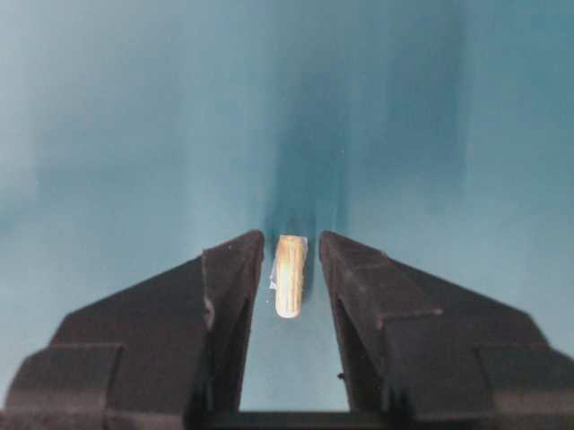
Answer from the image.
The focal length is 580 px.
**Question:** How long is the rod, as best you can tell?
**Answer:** 2.4 cm

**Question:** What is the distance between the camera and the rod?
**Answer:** 17.0 cm

